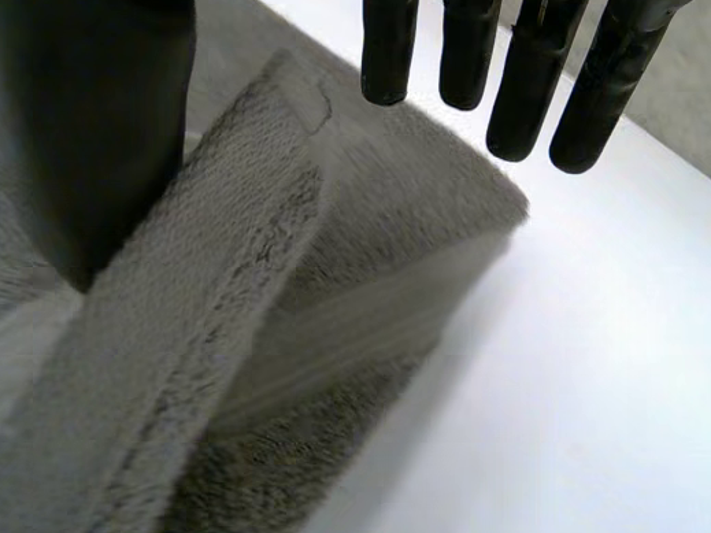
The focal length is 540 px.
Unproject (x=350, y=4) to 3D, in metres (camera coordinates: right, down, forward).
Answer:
(-0.005, -0.263, 0.530)

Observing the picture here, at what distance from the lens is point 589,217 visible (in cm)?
45.6

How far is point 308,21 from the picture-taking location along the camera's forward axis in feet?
1.615

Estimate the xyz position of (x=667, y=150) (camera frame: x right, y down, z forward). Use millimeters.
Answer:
(340, -127, 565)

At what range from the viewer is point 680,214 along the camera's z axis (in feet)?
1.624

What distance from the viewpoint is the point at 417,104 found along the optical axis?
47.6cm

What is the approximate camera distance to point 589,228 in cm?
44.8

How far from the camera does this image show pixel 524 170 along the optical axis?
0.454m

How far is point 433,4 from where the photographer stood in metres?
0.584

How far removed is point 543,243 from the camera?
0.423 meters

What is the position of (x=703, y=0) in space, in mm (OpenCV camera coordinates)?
(341, -260, 498)

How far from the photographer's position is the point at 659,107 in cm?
56.0
